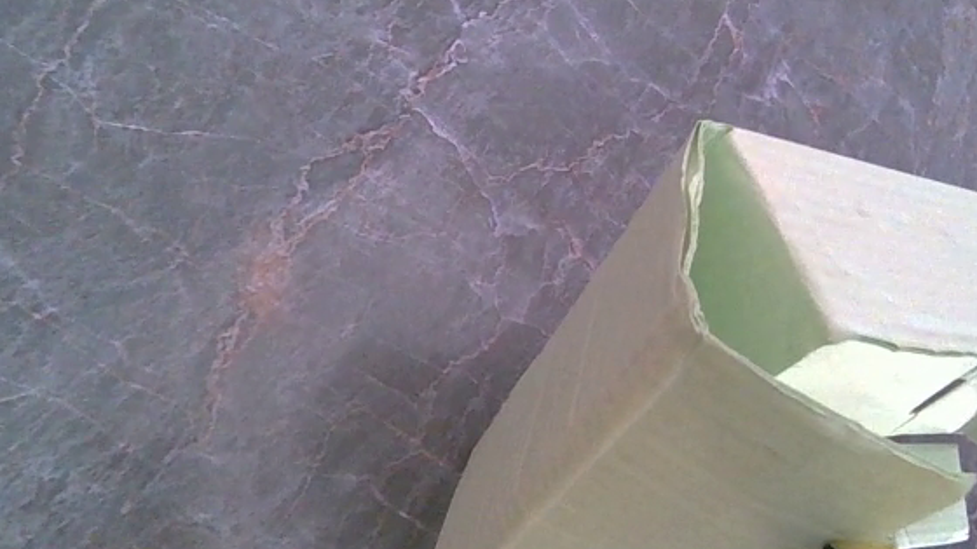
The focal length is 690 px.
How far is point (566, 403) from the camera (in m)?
0.10
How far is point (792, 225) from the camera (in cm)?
9.0
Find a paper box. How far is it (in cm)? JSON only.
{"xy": [792, 307], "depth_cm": 8.6}
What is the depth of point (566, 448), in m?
0.09
